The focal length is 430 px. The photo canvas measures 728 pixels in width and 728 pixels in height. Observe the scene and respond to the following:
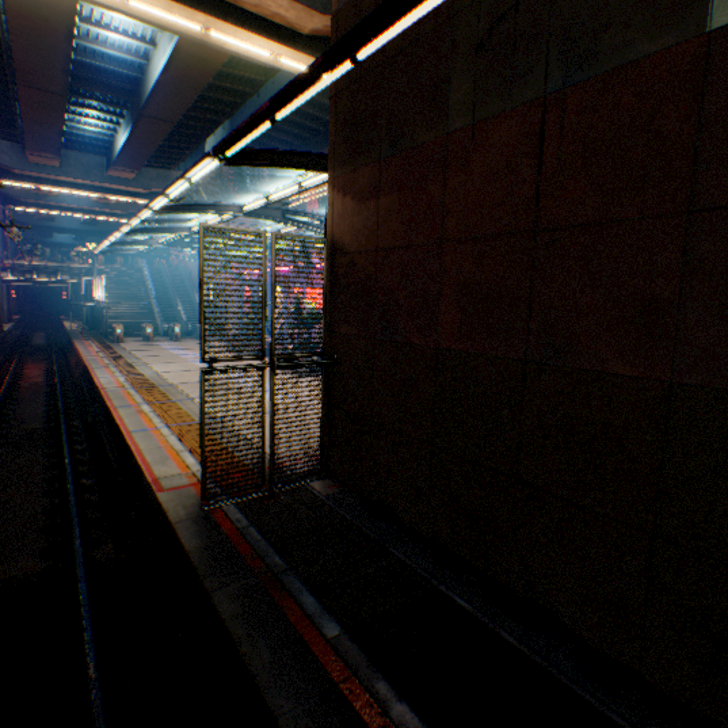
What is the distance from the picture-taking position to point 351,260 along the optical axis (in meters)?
8.03

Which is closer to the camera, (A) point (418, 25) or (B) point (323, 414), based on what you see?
(A) point (418, 25)

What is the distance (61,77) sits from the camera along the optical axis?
2057cm

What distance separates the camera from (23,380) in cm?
2380

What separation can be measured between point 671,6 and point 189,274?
4711 centimetres

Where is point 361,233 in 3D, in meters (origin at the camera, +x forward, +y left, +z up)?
(7.73, 0.04, 2.37)

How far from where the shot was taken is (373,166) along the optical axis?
732 cm

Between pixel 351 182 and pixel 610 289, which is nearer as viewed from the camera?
pixel 610 289

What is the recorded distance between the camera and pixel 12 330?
4433 cm

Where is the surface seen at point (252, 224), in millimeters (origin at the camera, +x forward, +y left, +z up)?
(45399, 11712, 14892)

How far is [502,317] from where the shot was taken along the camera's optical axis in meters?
5.42

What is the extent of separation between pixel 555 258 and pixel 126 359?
24.5 meters

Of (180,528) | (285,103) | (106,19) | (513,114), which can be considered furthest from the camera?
(106,19)

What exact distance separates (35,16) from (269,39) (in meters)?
9.42

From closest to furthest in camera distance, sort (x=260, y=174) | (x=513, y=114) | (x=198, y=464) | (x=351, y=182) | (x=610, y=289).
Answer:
(x=610, y=289) → (x=513, y=114) → (x=351, y=182) → (x=198, y=464) → (x=260, y=174)

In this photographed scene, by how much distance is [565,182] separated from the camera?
463 cm

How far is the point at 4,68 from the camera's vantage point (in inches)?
910

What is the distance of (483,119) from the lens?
5438 mm

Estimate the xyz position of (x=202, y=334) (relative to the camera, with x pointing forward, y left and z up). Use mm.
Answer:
(7384, 2737, 531)

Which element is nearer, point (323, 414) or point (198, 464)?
point (323, 414)

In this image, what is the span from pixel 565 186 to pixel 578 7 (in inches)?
71.5

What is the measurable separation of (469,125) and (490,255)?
1787 millimetres

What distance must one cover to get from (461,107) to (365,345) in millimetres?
3981
